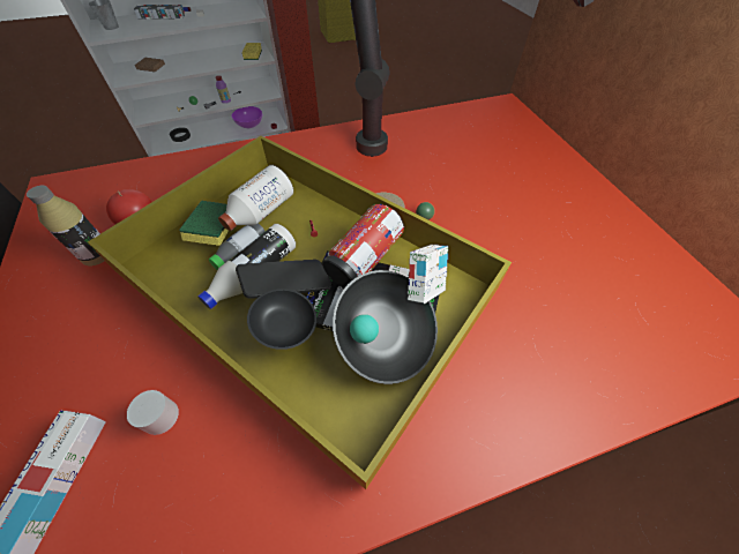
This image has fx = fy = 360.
Which has the larger depth value, the cylinder at pixel (152, 412) or the bottle at pixel (236, 245)? The bottle is farther.
Compared with pixel (265, 267), is the box at pixel (427, 272) closer to the camera? Yes.
Which is closer to where the photo was taken from, pixel (320, 170) or the bowl at pixel (282, 319)? The bowl at pixel (282, 319) is closer to the camera.
Tell me how far into the scene pixel (290, 253) sits, measured from the camera. (Unit: centimetres) Close to 70.0cm.
Find the difference in distance from the camera, pixel (692, 246) versus pixel (318, 344). (Unit: centimetres) Depth difference is 11.5cm.
In terms of distance to the camera, which is greater: pixel (319, 298) or pixel (357, 432)? That's pixel (319, 298).
